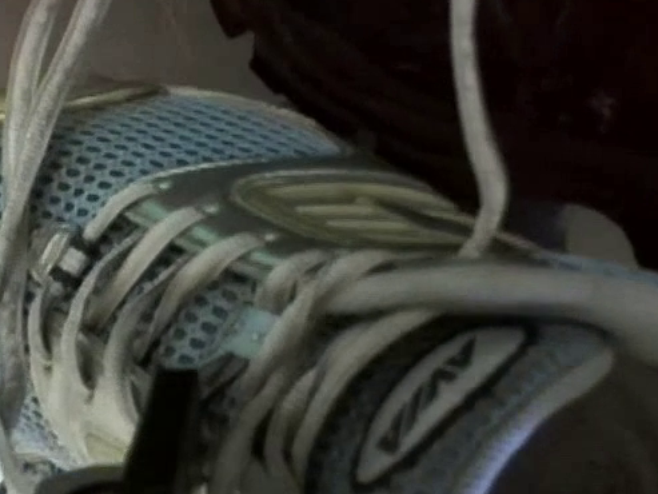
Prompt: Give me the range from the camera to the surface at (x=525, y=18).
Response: 7.6 inches.

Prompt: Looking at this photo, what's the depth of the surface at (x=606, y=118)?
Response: 8.0 inches.

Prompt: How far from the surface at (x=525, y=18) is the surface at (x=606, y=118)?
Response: 1.1 inches.

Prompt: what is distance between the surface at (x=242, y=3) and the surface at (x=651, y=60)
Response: 4.0 inches.

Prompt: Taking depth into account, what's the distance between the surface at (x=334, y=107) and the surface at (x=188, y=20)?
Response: 1.8 inches.

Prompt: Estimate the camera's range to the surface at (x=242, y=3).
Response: 9.4 inches.

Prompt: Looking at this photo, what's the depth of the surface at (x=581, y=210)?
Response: 8.9 inches.

